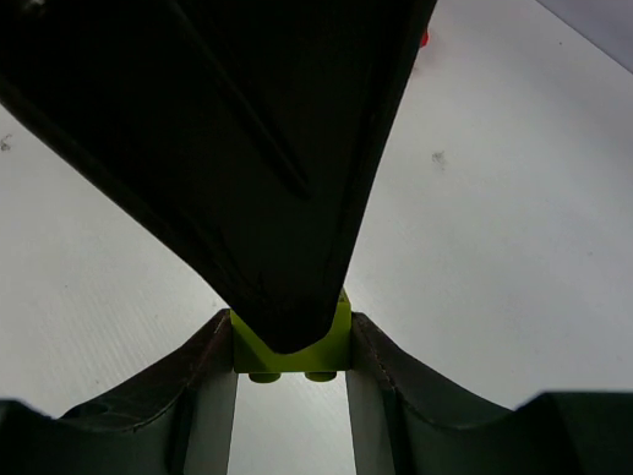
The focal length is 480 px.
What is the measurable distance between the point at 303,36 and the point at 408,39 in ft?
0.049

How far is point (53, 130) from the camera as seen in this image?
0.200 ft

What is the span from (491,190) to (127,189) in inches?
15.01

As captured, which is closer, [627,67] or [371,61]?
[371,61]

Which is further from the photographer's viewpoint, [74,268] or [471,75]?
[471,75]

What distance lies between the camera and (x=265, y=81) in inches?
2.83

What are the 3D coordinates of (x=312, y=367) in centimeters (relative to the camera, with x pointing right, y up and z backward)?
(-0.1, -3.5, -12.9)

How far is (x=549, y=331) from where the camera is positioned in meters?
0.349

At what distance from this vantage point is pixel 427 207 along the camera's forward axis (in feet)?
1.285

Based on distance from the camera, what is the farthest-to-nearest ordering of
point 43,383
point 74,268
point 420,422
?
point 74,268 > point 43,383 > point 420,422

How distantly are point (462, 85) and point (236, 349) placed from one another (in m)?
0.418

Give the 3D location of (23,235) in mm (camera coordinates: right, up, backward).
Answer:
(-210, 1, -334)

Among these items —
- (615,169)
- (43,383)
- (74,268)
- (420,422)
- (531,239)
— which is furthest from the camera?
(615,169)

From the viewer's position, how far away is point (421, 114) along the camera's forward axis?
1.457ft

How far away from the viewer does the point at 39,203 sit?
0.349m

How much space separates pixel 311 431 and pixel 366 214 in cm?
16.8

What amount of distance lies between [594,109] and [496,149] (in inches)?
4.93

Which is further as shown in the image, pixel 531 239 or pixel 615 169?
pixel 615 169

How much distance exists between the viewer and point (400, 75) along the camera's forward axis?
0.240 feet

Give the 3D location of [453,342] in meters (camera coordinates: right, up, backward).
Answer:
(0.094, -0.072, -0.335)

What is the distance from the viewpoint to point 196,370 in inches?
3.71

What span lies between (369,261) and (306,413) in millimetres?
120

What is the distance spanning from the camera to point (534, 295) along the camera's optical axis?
362mm
